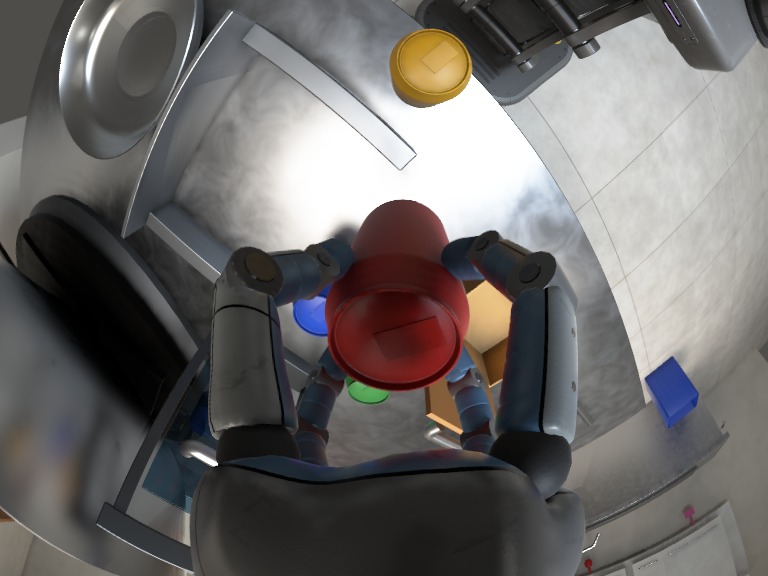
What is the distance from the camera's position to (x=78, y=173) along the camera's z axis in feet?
0.948

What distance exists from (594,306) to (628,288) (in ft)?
4.891

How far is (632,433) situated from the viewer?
6.623 feet

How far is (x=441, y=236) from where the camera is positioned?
0.469 ft

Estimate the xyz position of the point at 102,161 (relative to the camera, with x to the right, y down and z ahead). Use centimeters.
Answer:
(-45.3, -20.4, 28.5)

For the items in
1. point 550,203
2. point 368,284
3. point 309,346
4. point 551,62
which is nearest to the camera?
point 368,284

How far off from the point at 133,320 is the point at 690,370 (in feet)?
13.414

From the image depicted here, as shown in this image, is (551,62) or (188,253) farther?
(551,62)

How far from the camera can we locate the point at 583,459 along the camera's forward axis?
229.5cm

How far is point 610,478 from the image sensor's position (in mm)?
1902

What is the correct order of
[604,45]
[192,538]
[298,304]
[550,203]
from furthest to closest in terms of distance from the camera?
[604,45], [550,203], [298,304], [192,538]

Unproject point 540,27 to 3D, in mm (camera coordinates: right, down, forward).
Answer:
(362, -602, 417)

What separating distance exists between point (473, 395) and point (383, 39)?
32.5cm

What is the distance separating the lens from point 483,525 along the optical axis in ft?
0.074

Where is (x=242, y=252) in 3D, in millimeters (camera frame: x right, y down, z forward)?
(-34, -9, 65)

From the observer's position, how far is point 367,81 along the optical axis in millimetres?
255

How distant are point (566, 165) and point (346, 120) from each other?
4.010ft

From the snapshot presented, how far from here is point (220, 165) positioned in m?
0.305

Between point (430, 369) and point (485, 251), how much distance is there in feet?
0.173

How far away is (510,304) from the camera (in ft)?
1.293

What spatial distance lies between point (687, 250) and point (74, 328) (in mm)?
2647

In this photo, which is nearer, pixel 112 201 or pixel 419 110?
pixel 419 110

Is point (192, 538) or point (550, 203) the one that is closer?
point (192, 538)
